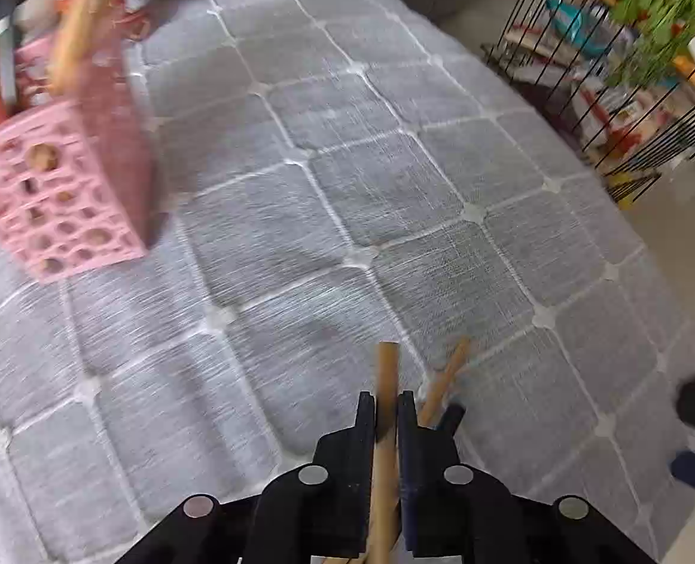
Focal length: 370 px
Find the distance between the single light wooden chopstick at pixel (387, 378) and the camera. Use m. 0.123m.
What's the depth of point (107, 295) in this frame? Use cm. 14.7cm.
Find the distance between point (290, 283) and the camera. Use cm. 16.1cm.
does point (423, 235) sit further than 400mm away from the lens No.
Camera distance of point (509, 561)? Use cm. 4.5cm.
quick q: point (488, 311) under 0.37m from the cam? Yes.
